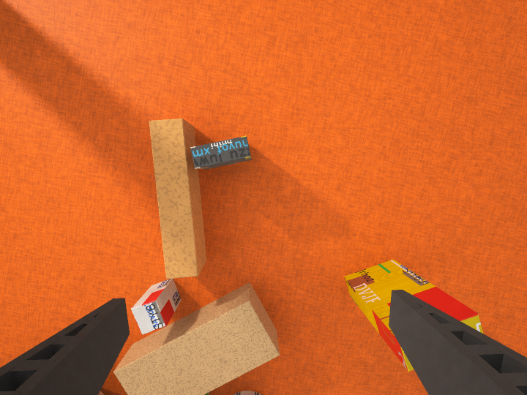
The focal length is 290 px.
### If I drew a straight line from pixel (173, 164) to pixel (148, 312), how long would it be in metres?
0.153 metres

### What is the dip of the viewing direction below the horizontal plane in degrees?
84°

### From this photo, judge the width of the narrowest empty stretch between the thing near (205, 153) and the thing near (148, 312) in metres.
0.141 metres

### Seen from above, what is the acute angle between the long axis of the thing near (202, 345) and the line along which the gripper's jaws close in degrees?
27°

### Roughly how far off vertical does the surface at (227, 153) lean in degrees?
90°

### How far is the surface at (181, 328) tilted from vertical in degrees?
0°

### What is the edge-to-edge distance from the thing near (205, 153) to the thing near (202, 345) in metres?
0.147 metres

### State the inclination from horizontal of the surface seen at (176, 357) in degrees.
0°

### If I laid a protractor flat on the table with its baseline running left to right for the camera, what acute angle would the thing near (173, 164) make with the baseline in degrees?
86°

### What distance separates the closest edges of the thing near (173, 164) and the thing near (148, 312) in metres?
0.022 metres

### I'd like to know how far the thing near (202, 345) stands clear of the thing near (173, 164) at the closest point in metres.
0.050 metres

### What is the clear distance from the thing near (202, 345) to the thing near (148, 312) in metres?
0.021 metres

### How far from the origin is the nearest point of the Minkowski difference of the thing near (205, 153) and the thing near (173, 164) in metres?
0.009 metres

